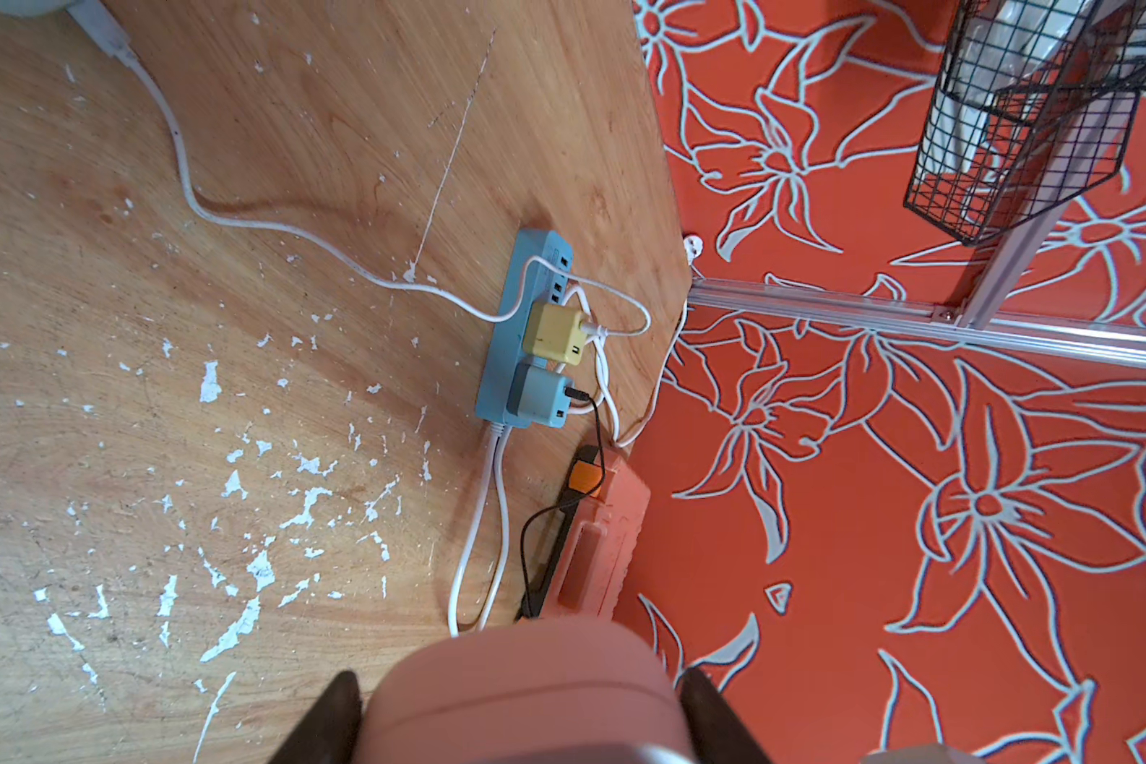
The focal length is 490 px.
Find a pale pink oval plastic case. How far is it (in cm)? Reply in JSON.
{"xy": [525, 757], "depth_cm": 6.5}
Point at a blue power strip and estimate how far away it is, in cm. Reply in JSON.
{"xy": [511, 350], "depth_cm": 40.7}
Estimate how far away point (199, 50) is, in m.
0.207
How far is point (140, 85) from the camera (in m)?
0.194
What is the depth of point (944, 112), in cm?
35.8
